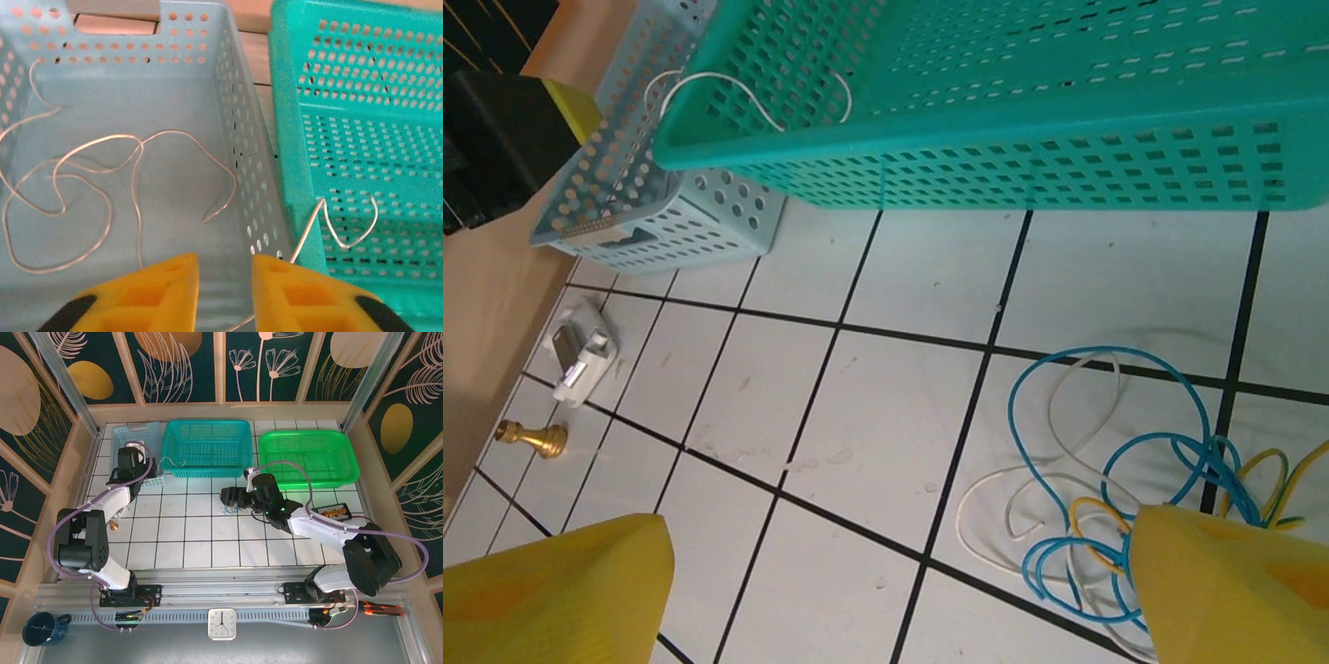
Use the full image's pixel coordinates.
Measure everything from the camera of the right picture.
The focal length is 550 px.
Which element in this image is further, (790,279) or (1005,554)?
(790,279)

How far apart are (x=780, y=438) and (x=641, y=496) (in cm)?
12.7

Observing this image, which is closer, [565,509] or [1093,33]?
[1093,33]

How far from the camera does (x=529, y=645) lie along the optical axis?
0.059m

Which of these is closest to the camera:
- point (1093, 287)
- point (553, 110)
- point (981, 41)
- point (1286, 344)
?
point (1286, 344)

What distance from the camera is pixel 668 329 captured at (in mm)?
425

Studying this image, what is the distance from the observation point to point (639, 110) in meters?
0.511

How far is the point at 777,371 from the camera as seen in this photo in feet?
1.108

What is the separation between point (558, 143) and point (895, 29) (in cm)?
24.3

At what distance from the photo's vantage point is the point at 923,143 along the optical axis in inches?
7.35

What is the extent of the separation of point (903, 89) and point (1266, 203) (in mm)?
240

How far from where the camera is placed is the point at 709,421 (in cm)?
35.7

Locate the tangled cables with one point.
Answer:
[1190,463]

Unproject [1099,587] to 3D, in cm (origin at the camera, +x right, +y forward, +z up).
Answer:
(7.8, 19.8, -9.1)

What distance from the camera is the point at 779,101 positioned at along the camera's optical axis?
34.7cm

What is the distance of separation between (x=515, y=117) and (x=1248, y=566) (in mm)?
327

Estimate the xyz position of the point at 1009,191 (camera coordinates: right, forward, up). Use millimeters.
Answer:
(56, 248, 67)

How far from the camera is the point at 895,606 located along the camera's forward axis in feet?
0.784
